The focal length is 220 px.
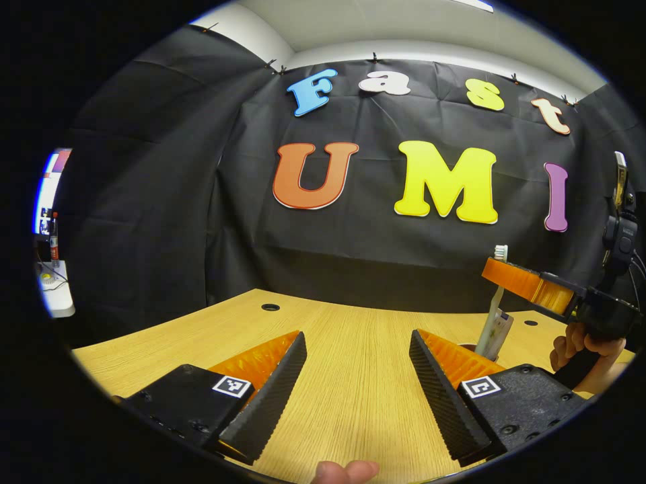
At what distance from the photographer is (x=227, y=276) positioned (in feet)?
2.467

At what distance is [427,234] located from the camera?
0.587m

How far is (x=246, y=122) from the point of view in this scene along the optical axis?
0.734m

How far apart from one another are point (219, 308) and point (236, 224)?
351 mm

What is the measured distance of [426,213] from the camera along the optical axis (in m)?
0.593

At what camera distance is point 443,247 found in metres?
0.570

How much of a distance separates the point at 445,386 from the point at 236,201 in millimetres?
800

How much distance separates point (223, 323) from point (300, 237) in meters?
0.388

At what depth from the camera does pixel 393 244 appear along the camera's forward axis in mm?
626

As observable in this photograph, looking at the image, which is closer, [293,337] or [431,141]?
[293,337]

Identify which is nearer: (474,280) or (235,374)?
(235,374)

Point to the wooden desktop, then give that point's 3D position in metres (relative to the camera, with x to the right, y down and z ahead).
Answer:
(352, 336), at (0.059, 0.248, 0.450)

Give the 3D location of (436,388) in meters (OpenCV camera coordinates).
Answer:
(0.052, 0.085, 0.072)

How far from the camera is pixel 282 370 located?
0.335 ft

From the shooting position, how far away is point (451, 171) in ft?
1.849

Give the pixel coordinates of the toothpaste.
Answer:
(496, 333)

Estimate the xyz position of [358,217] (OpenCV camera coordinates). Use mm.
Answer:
(108, -87, 658)

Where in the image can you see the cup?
(470, 347)

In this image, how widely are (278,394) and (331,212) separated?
0.626 metres

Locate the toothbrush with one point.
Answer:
[497, 289]

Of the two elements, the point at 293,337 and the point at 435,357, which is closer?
the point at 435,357
